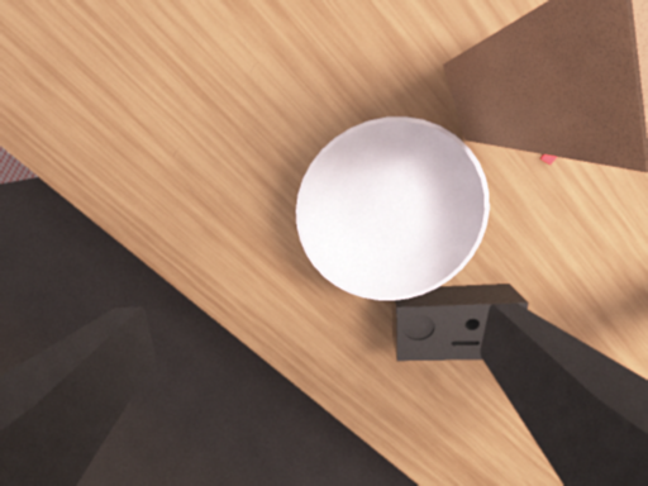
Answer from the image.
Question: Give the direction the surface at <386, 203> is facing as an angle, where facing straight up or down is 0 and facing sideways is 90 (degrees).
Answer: 0

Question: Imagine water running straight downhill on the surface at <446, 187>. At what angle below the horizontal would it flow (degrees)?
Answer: 36

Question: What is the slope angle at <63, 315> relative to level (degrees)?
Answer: 90

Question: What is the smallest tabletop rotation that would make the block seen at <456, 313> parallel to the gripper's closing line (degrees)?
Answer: 5

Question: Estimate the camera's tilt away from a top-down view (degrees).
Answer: 22

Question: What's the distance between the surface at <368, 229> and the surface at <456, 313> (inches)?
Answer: 4.5

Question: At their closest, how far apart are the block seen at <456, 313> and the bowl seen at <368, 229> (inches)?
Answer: 0.4

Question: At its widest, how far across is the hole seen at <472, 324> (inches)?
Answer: 0.5

